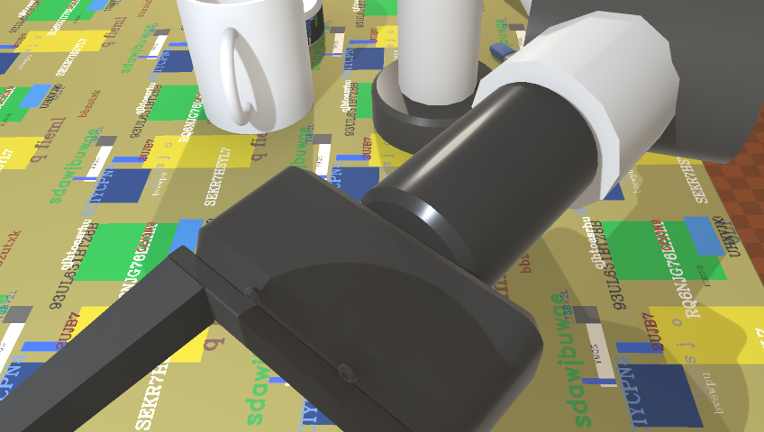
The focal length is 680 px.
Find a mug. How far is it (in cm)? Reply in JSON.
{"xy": [258, 62], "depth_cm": 48.9}
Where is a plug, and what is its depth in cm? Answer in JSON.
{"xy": [502, 51], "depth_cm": 59.2}
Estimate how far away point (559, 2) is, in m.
0.240
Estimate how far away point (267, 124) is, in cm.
52.7
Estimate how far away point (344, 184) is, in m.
0.485
